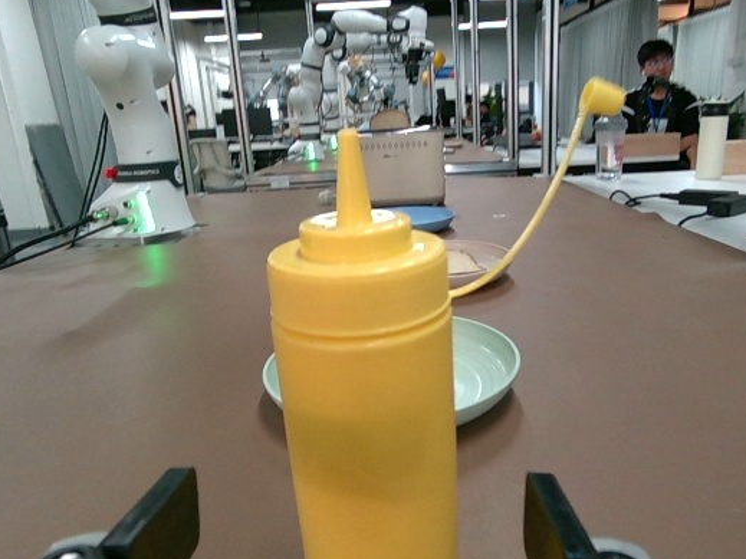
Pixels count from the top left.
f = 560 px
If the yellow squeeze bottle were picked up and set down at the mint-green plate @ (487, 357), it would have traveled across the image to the right.
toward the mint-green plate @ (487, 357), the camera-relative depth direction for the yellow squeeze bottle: farther
